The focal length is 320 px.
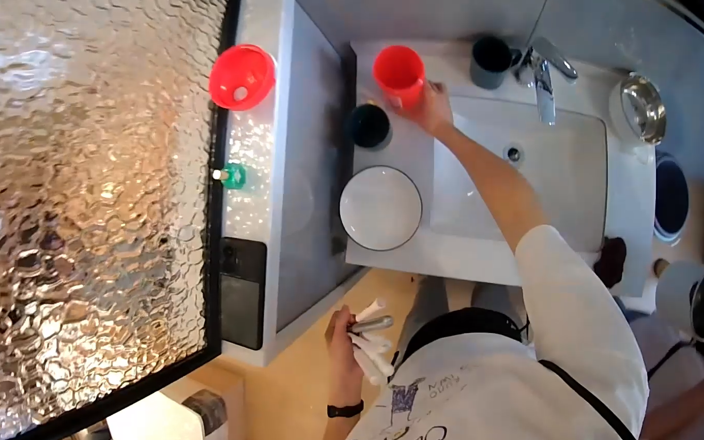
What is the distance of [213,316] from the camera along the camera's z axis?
0.44 meters

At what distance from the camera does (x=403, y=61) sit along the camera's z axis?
0.50m

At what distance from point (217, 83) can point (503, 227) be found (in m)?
0.45

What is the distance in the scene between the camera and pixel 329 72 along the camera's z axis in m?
0.64

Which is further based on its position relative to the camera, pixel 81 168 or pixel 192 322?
pixel 192 322

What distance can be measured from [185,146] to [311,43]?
349 millimetres

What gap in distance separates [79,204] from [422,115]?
22.03 inches

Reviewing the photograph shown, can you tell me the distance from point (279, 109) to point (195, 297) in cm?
29.9

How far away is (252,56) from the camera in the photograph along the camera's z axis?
1.284 ft

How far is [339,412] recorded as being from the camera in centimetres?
44.9

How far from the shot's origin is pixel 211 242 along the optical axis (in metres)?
0.43

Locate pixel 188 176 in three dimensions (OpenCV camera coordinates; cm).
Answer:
(-21.4, -5.9, 37.8)

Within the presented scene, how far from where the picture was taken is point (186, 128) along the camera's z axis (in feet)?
1.20

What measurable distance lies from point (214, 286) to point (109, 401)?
23.6 centimetres

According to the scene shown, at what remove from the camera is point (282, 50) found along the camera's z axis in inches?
16.17

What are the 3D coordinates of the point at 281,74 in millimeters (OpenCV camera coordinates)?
(-93, -210, 415)

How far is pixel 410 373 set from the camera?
46.4 cm

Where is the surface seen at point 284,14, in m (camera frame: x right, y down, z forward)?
(-0.086, -0.313, 0.402)

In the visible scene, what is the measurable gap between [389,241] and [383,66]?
0.35 meters
